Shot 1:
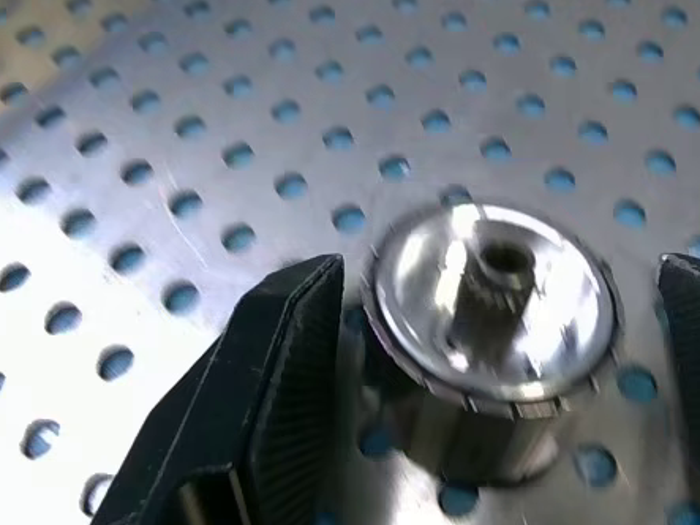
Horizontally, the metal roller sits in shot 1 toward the right.
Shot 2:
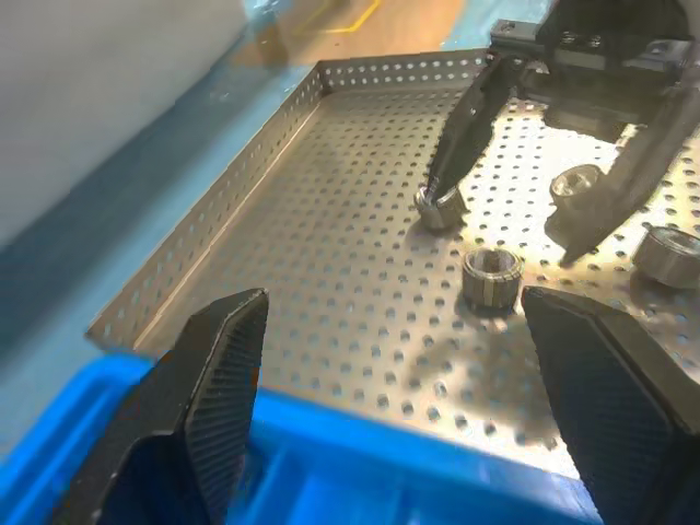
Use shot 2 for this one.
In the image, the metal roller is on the right.
